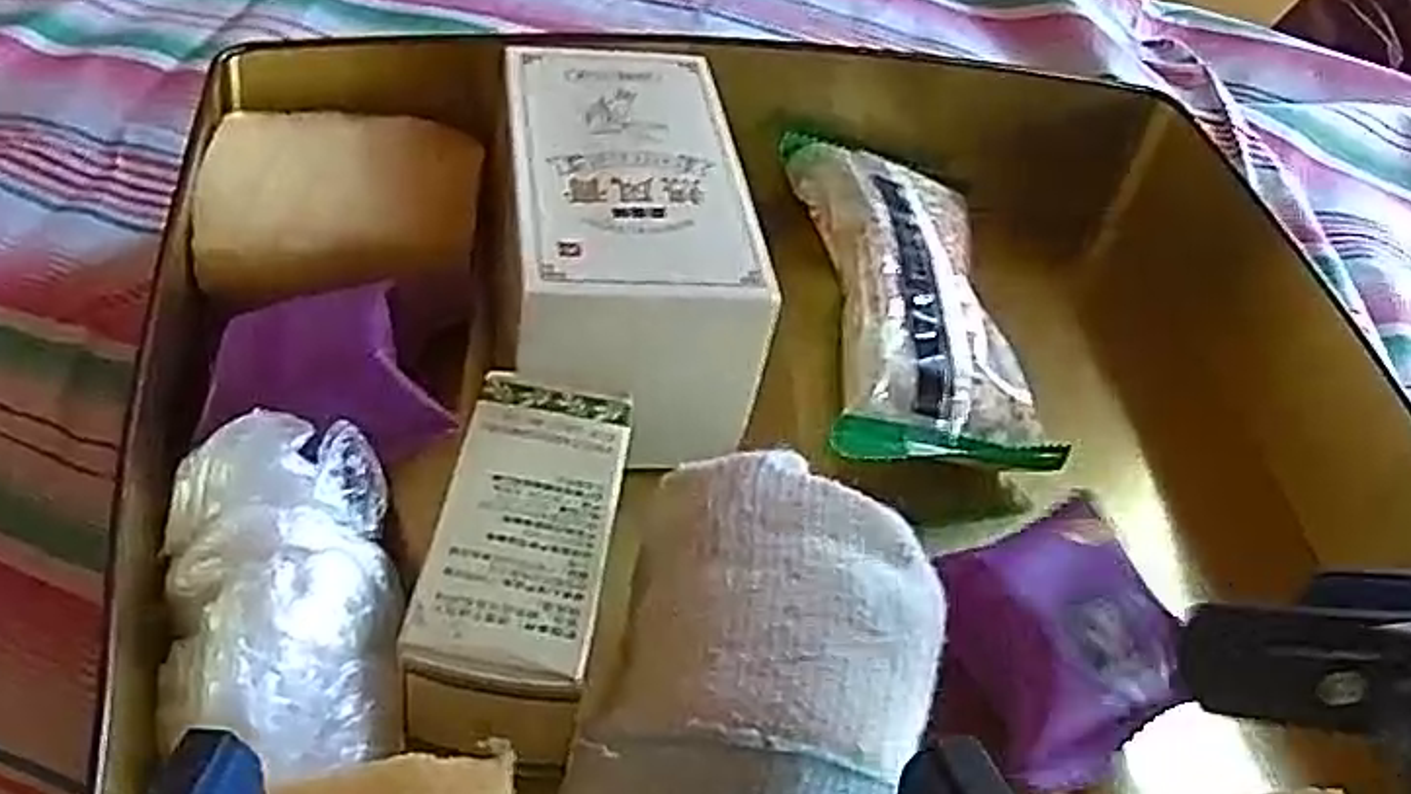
**Question:** Would turning the camera left swing it toward or away from the gold tin tray at x=1265, y=277? Answer in JSON.
**Answer:** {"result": "away from"}

**Question:** To push the gold tin tray at x=1265, y=277 aside, should the gripper travel along the right or left part of the frame? Answer in JSON.
**Answer:** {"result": "right"}

